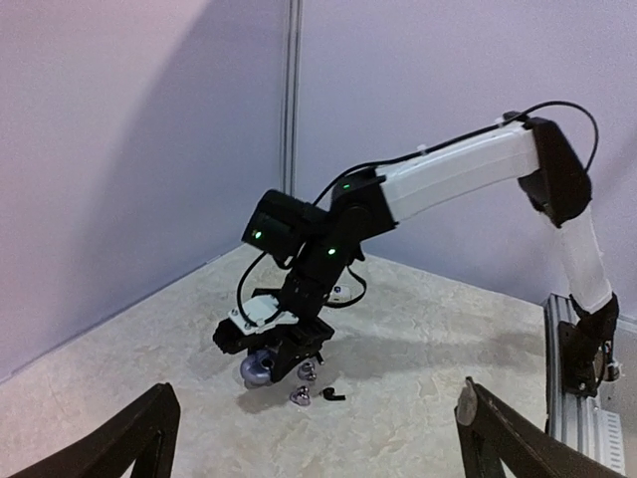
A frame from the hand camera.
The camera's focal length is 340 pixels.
* **camera range to point (x=255, y=341):** 35.4cm
* **point (x=483, y=46) range from camera:** 56.2cm
* **depth reading for point (x=249, y=334):** 33.9cm
* **point (x=155, y=151) depth value:** 55.1cm
